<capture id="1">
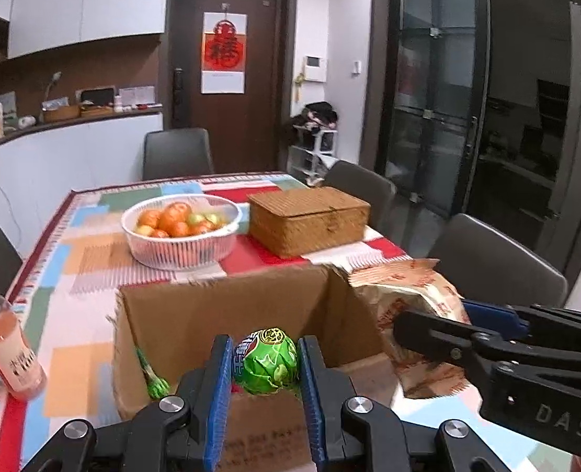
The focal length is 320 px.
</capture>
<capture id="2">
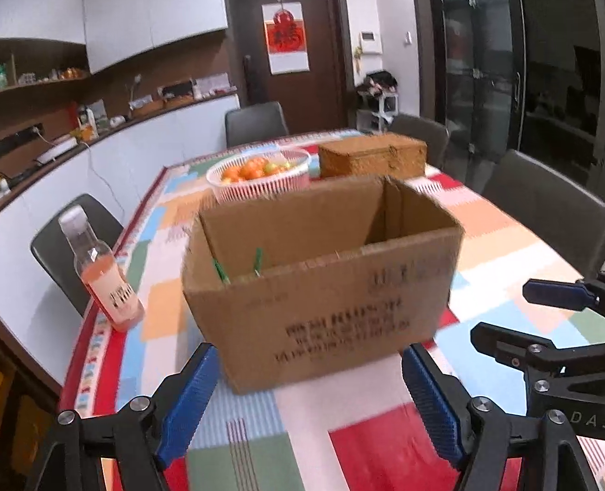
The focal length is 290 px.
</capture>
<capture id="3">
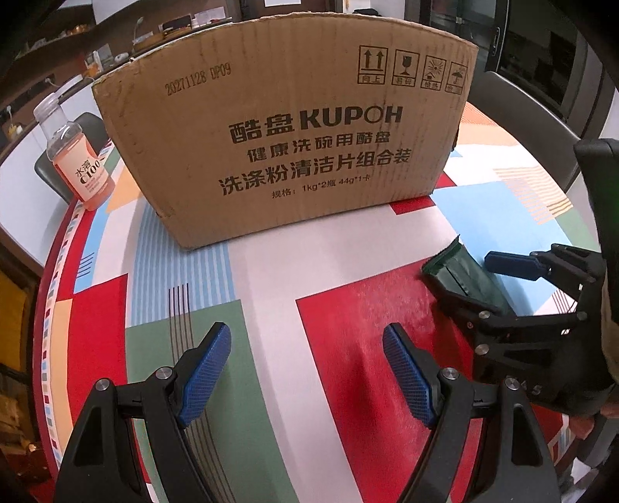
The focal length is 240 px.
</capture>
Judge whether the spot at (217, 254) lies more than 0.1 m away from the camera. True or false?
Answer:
True.
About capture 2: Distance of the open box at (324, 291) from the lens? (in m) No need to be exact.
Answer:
0.21 m.
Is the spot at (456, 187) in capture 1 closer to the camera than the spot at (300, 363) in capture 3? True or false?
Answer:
False.
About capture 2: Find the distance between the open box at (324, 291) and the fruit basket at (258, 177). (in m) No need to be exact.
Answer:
0.45 m.
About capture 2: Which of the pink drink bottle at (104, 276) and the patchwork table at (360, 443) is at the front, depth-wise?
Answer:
The patchwork table.
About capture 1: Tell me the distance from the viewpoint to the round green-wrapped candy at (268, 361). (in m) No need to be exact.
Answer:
0.11 m.
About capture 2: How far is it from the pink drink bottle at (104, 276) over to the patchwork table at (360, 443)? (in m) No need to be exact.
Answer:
0.37 m.
